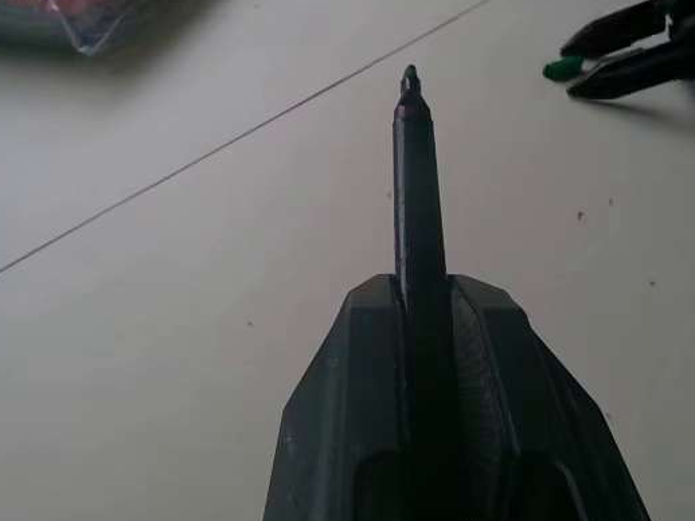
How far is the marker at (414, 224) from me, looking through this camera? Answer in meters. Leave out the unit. 0.10
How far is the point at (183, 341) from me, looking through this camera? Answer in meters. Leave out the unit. 0.20
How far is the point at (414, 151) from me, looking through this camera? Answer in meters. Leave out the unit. 0.11
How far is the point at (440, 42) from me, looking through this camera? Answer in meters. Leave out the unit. 0.36
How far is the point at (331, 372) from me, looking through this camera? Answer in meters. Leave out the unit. 0.07
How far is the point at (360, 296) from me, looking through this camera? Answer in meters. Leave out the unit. 0.09
